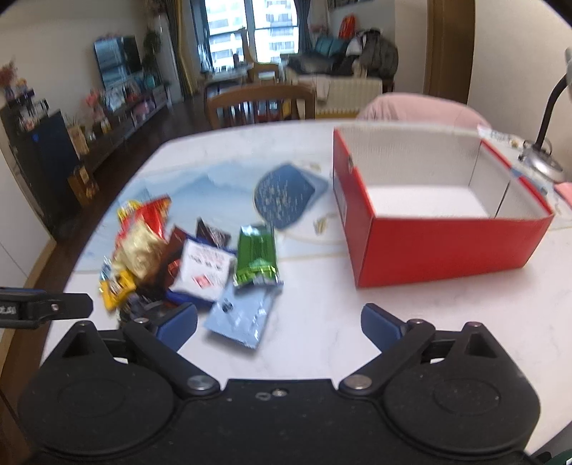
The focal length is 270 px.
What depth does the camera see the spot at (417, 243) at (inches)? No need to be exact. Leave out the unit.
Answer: 9
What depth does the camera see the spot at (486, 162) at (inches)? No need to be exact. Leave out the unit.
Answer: 13
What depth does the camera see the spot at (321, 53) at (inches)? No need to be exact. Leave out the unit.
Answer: 89
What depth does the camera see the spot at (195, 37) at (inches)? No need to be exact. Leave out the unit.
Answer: 139
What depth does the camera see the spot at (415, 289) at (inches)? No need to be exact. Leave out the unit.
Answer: 11
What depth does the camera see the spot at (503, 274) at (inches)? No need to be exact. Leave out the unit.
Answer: 11
